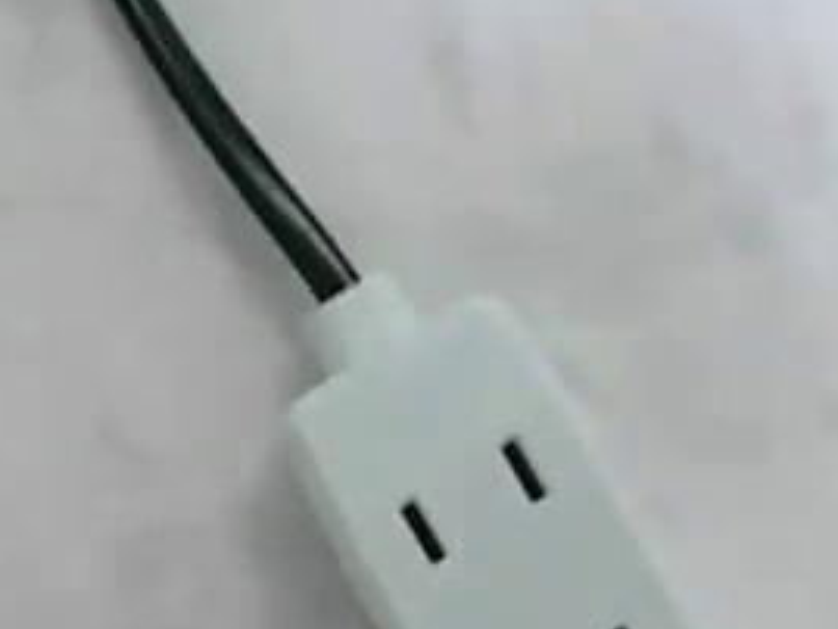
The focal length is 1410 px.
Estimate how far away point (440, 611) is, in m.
0.147
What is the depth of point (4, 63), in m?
0.139
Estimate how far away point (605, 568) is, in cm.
14.8
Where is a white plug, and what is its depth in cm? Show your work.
Position in the image: (503, 574)
Edge pixels: (360, 589), (597, 464)
Apparent span = √((597 - 360)² + (589 - 464)²) = 268 px
True span ≈ 2.8 cm
Depth = focal length × true span / apparent span = 1410 × 2.8 / 268 = 14.7 cm
